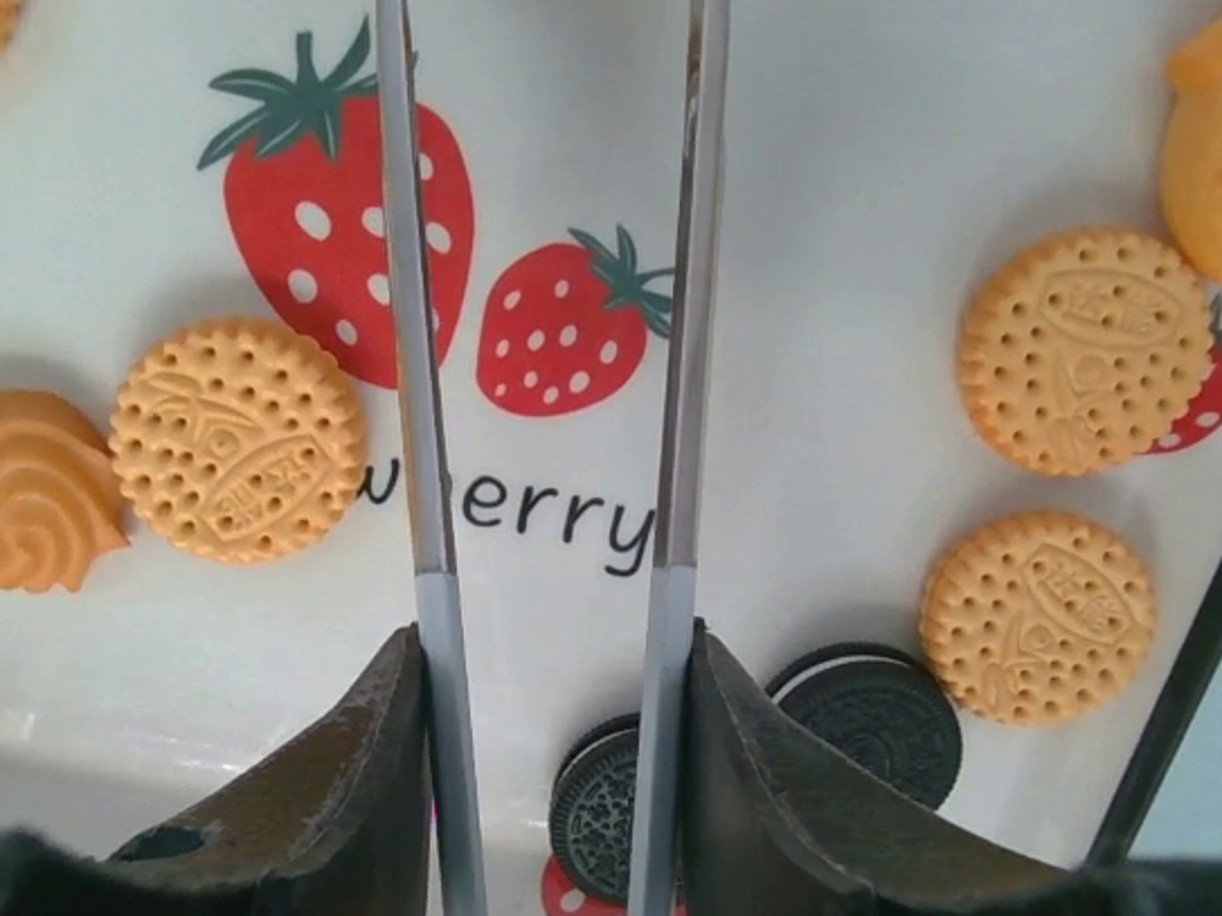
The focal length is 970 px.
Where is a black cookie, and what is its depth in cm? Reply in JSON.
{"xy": [860, 692], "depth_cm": 20.7}
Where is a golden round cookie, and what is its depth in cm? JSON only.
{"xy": [1038, 597], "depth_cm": 20.2}
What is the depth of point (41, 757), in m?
0.21
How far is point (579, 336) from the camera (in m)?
0.19
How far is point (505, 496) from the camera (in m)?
0.20
